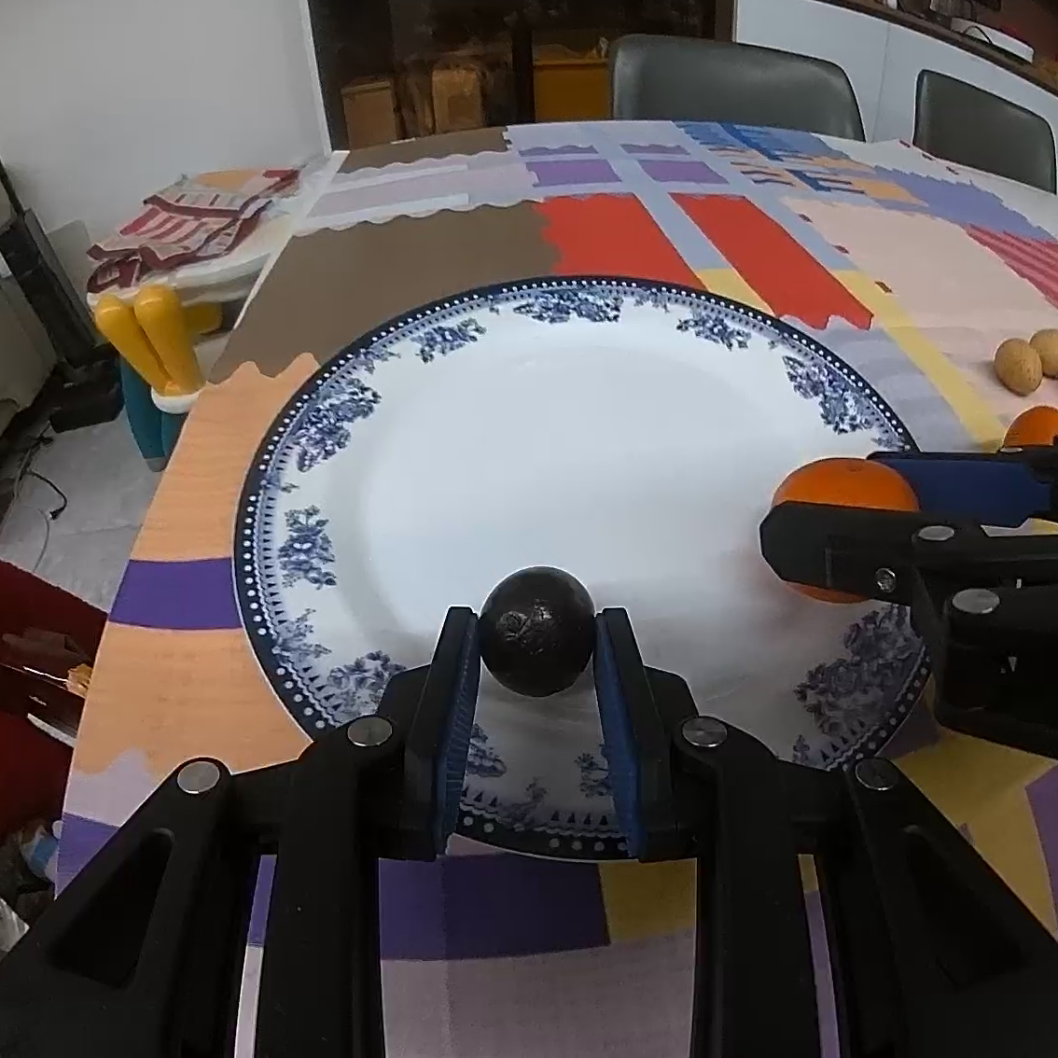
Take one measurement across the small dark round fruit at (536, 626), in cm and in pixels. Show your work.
Real size ≈ 2.7 cm
Edge pixels: (536, 567), (536, 696)
Size in the image = 696 - 567 = 129 px
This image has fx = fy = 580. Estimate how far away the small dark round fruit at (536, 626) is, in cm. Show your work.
Depth = focal length × real size / size in the image = 580 × 2.7 / 129 = 12.1 cm
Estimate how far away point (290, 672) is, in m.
0.12
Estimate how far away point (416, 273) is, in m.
0.28
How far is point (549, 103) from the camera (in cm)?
101.8
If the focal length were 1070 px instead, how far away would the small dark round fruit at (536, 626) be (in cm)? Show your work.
Depth = focal length × real size / size in the image = 1070 × 2.7 / 129 = 22.4 cm
